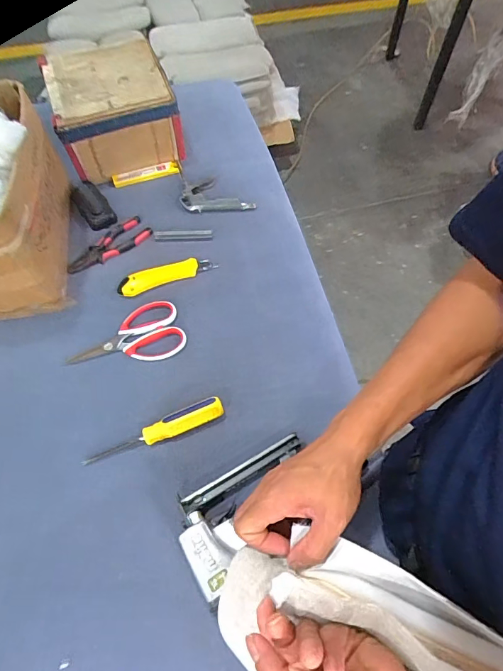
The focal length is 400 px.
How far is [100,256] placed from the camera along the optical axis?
0.691 metres

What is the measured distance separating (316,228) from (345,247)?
15.1 centimetres

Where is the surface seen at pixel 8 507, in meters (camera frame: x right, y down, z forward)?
(-0.320, 0.227, 0.519)

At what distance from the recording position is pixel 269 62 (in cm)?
168.4

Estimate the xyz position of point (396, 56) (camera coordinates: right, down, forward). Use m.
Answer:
(0.747, -1.434, 2.098)

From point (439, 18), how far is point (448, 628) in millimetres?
1984

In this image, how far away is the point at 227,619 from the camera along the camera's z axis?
1.297 feet

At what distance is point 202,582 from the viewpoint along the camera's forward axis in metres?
0.440

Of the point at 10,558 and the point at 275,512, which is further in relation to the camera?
the point at 10,558

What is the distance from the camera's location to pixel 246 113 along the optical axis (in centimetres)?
89.8

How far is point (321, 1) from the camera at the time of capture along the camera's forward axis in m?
2.265

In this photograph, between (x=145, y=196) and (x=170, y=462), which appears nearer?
(x=170, y=462)

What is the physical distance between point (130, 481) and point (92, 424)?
103 mm

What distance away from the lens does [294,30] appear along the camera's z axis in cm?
217.5

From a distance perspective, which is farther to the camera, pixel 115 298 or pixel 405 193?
pixel 405 193

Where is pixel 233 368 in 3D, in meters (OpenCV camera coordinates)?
(-0.028, 0.050, 0.606)

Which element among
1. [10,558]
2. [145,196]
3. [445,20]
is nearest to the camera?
[10,558]

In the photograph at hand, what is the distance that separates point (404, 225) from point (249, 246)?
118.5cm

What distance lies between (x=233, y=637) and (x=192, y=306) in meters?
0.443

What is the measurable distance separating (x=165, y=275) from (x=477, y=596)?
1.882 ft

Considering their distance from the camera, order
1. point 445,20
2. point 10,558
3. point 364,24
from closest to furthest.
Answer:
point 10,558
point 445,20
point 364,24

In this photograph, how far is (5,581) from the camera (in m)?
0.476

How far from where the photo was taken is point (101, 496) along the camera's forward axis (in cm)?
51.4
